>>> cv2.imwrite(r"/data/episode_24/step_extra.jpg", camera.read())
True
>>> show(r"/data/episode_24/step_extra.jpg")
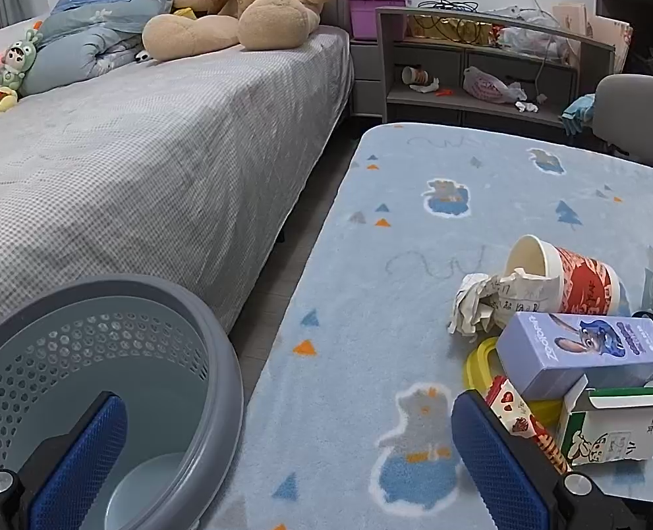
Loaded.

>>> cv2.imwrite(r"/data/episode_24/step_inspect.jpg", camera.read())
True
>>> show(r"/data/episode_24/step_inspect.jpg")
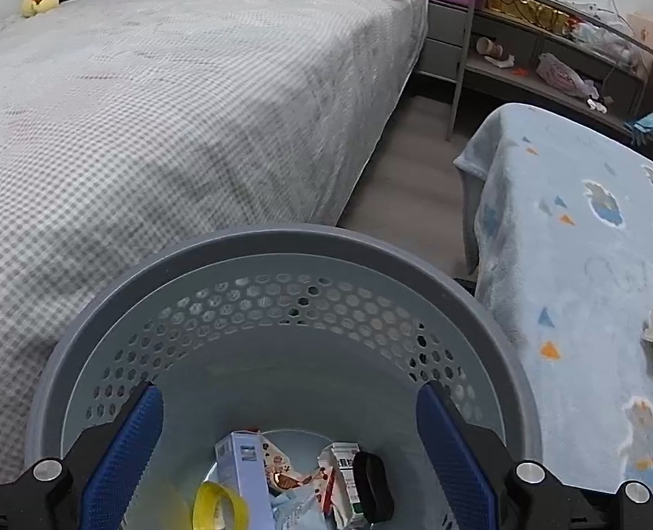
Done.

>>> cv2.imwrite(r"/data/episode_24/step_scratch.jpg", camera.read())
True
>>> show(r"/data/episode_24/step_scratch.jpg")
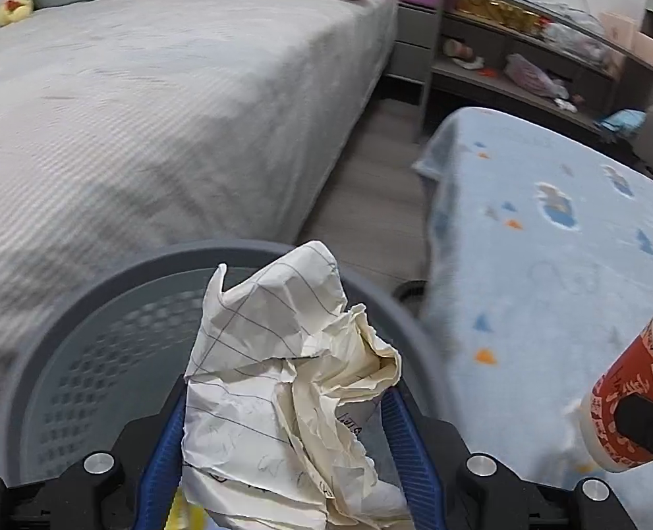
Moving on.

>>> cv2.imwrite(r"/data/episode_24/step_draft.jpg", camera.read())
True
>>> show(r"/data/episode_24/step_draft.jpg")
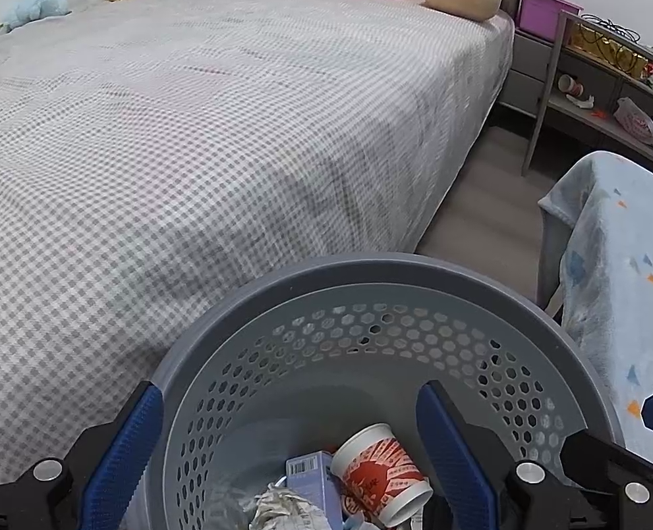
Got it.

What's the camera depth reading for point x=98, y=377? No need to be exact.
0.17 meters.

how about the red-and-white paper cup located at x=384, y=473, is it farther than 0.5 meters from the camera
Nope.

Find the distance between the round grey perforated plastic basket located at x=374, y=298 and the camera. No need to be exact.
0.27 meters.

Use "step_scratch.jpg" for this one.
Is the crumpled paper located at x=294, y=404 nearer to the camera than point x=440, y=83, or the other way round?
The crumpled paper located at x=294, y=404.

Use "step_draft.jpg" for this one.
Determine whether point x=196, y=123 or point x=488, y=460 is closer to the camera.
Point x=488, y=460.

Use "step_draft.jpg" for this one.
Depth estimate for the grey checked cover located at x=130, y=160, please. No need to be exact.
0.24 meters.

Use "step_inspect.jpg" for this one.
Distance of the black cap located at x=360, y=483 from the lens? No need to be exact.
0.34 meters.

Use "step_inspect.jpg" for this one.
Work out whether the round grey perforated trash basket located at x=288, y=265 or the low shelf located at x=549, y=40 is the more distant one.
The low shelf.

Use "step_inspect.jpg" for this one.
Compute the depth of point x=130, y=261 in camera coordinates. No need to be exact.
0.25 meters.

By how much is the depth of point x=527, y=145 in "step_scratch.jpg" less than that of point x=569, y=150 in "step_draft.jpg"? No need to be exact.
0.94 meters.

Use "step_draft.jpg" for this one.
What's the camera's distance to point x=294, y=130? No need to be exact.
0.30 meters.

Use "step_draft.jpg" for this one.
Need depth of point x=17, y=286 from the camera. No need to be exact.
0.16 meters.

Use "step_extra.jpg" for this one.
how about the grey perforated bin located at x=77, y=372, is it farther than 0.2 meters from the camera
Yep.

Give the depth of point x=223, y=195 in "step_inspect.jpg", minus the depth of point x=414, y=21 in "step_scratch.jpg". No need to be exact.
-0.98 meters.

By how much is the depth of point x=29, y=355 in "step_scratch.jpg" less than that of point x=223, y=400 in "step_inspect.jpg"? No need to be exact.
0.15 meters.

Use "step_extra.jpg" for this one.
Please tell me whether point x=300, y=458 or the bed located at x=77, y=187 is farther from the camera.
The bed located at x=77, y=187.

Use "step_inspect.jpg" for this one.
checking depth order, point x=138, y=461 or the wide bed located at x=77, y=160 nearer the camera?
Point x=138, y=461.

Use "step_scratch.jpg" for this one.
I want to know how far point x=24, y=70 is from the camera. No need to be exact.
0.43 meters.

